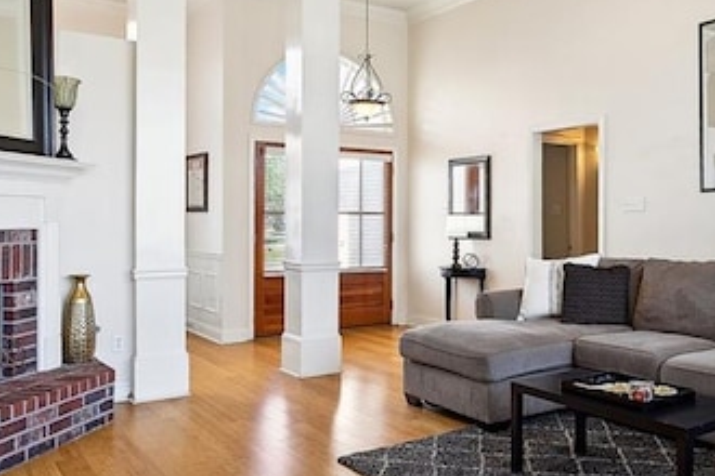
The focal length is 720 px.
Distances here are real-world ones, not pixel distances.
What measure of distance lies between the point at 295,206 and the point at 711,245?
3.11 meters

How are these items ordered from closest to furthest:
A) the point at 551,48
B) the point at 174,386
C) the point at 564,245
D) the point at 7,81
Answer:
1. the point at 7,81
2. the point at 174,386
3. the point at 551,48
4. the point at 564,245

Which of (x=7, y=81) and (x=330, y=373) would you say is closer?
(x=7, y=81)

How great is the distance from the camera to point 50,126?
4572mm

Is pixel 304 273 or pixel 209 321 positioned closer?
pixel 304 273

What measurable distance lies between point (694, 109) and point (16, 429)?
4.55 meters

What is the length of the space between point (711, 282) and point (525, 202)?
2434 mm

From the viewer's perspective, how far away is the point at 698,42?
4849 millimetres

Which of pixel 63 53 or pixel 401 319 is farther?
pixel 401 319

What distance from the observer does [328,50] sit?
18.9 feet

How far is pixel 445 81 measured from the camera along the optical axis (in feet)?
25.2

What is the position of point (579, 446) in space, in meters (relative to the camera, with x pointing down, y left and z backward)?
(1.07, -1.13, -3.56)

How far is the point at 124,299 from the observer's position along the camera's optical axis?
5124 millimetres

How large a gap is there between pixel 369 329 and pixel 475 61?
3.11 metres

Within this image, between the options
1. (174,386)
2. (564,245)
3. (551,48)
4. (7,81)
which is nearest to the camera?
(7,81)

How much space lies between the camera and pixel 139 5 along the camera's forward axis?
16.5 ft

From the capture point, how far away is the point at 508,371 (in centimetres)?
404

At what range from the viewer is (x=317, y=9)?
18.7 feet

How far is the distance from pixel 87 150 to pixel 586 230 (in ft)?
17.2

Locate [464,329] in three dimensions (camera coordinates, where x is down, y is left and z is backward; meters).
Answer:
(0.58, -0.69, -4.50)

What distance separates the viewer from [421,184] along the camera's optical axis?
8074mm

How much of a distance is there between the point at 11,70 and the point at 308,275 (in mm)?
2387

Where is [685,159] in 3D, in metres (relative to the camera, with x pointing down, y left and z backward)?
(-0.58, -2.39, -4.93)
